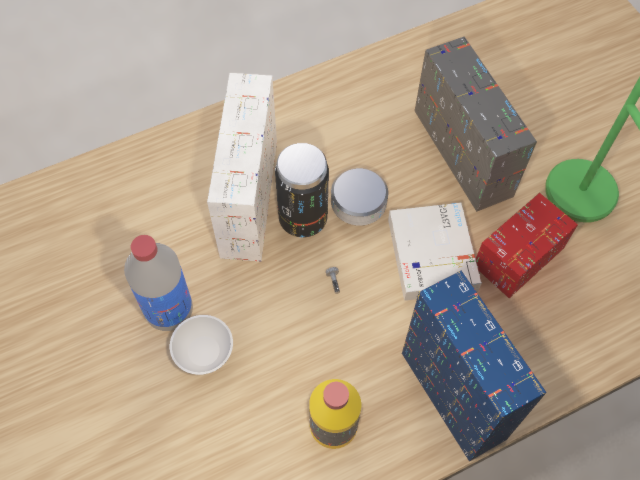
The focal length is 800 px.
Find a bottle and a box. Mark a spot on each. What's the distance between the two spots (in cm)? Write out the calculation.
Bottle: pixel (158, 283), depth ~ 99.7 cm
Box: pixel (524, 244), depth ~ 110.2 cm
Difference in the image plane ~ 48.4 cm
Depth difference = 110.2 - 99.7 = 10.5 cm
Straight-line distance = sqrt(difference in the image plane**2 + depth difference**2) = sqrt(48.4**2 + 10.5**2) = 49.5 cm
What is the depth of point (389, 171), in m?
1.244
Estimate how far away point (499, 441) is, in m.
1.020
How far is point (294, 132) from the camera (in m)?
1.277
